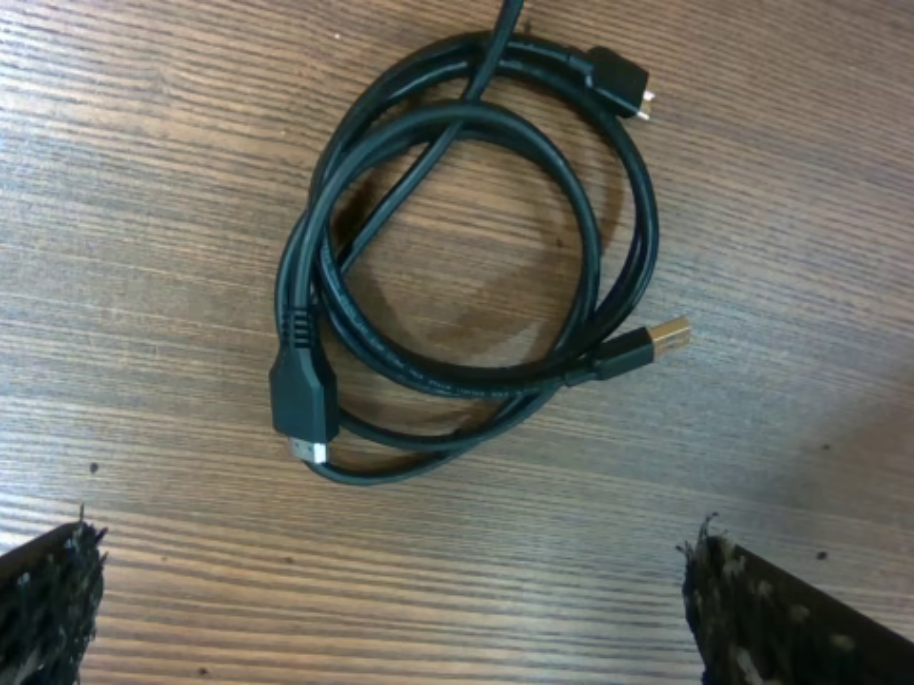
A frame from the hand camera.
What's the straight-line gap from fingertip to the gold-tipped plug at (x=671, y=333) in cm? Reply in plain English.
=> Straight-line range from the fingertips to the gold-tipped plug at (x=671, y=333): 13.1 cm.
